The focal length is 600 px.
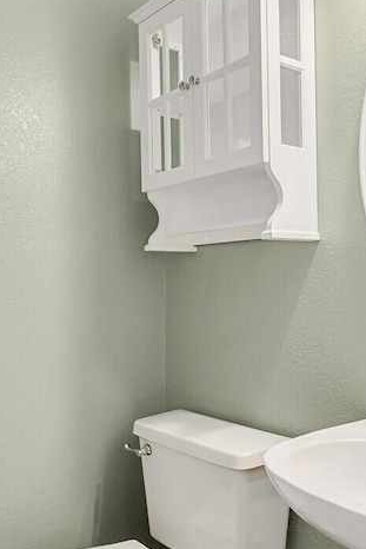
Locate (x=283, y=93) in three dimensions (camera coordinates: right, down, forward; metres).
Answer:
(0.25, -0.45, 1.64)

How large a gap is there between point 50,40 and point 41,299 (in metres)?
0.78

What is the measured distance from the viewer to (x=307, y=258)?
1671mm

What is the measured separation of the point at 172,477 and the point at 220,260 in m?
0.70

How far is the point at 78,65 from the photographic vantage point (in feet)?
6.66

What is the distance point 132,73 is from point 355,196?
966 millimetres

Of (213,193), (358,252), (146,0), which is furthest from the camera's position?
(146,0)

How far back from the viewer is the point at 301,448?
1279 mm

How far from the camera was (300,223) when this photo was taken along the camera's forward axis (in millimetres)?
1610

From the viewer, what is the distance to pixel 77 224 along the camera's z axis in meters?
1.98

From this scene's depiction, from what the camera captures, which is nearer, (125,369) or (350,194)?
(350,194)

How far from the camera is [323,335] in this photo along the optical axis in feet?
5.28

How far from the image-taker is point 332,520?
0.96m

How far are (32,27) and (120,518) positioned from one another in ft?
5.19

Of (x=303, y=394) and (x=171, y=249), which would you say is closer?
(x=303, y=394)

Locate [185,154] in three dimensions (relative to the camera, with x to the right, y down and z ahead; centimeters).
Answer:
(1, -32, 179)

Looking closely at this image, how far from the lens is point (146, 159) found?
76.8 inches

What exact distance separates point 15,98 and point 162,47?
18.0 inches

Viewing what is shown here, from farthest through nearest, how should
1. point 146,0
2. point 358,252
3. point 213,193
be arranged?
1. point 146,0
2. point 213,193
3. point 358,252

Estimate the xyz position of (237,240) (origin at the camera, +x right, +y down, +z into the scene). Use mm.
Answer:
(155, -87, 1774)

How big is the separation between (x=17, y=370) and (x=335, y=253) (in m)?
0.98

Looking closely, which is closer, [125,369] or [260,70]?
[260,70]

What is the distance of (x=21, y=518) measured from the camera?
1775 mm
